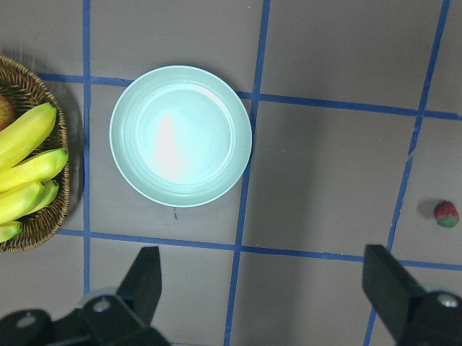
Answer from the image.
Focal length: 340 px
How far off is the plate from whoever took this picture? Report lengths in centimetres. roughly 47.9 cm
Tell me the width of the plate in the real world. Report lengths in centimetres. roughly 19.6 cm
